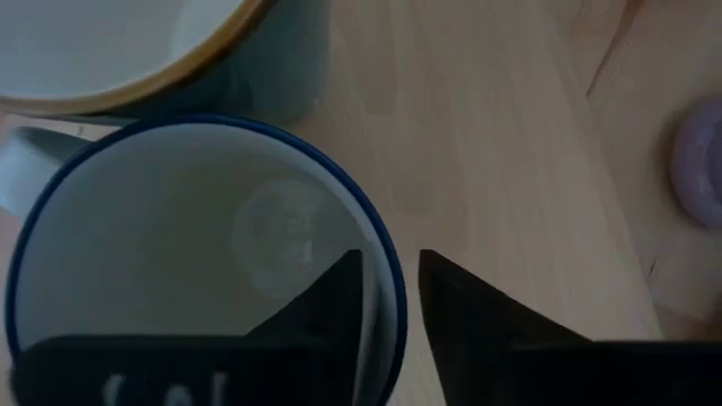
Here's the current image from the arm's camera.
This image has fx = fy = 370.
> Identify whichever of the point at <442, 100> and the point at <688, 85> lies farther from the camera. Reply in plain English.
Between the point at <442, 100> and the point at <688, 85>, the object deeper in the scene is the point at <688, 85>.
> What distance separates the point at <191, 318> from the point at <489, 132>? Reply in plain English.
The distance of the point at <191, 318> from the point at <489, 132> is about 0.152 m.
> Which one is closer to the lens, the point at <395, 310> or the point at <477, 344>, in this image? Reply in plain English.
Of the point at <395, 310> and the point at <477, 344>, nearest the camera position is the point at <477, 344>.
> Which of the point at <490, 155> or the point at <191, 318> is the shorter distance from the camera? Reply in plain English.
Of the point at <191, 318> and the point at <490, 155>, the one nearer the lens is the point at <191, 318>.
